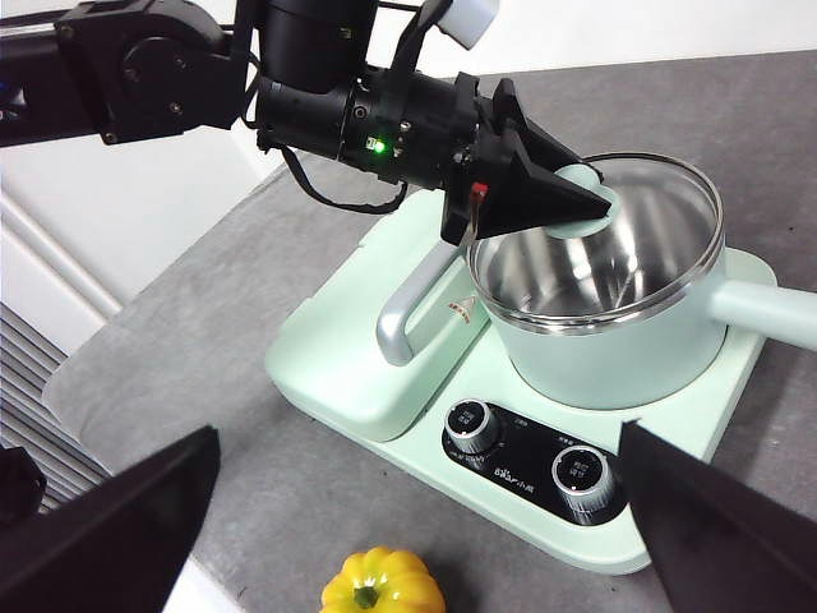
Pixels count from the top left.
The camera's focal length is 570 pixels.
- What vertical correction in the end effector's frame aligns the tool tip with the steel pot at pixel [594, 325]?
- 2.2 inches down
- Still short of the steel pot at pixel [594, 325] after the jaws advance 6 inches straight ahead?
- Yes
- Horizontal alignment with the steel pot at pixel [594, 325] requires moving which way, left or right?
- Right
